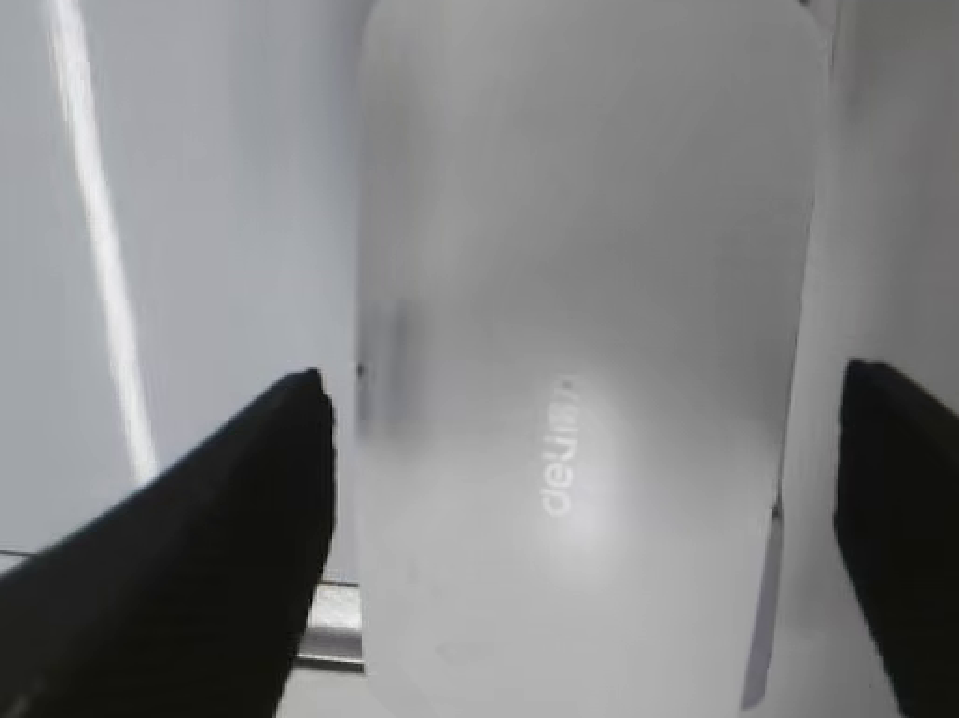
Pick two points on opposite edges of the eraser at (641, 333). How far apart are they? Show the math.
True size ≈ 6.6 cm
Opposite edges: (359, 330), (796, 335)
Apparent size = √((796 - 359)² + (335 - 330)²) = 437 px
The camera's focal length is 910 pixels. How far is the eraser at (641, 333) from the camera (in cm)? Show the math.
Distance from the camera = focal length × true size / apparent size = 910 × 6.6 / 437 = 13.7 cm
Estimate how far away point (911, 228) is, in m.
0.164
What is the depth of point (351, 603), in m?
0.189
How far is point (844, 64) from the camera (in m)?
0.156
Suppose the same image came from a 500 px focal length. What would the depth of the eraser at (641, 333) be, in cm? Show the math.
Distance from the camera = focal length × true size / apparent size = 500 × 6.6 / 437 = 7.6 cm
